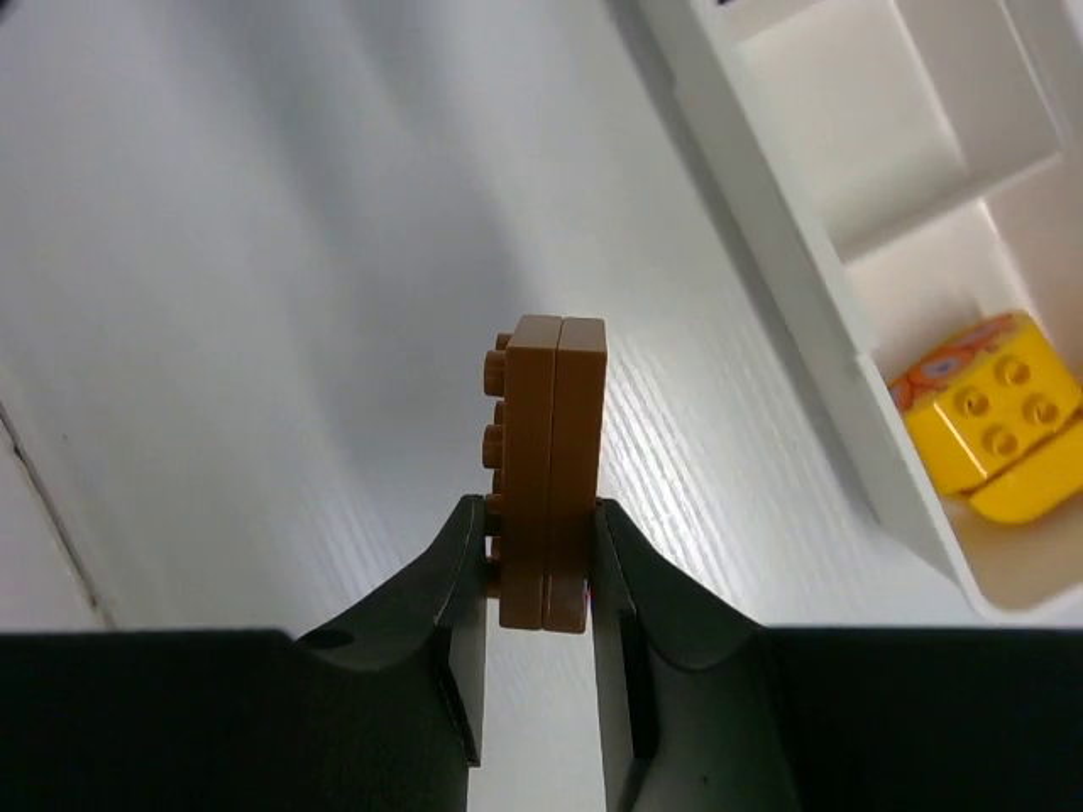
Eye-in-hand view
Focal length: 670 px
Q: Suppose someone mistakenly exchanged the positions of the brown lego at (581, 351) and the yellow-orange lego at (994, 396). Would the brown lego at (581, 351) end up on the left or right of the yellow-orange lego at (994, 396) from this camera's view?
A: right
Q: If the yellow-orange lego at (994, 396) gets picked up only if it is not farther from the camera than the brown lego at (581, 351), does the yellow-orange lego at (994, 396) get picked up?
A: no
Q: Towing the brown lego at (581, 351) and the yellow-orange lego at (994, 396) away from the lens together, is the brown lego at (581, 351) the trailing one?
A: yes
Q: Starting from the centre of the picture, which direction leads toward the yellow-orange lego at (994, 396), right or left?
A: right
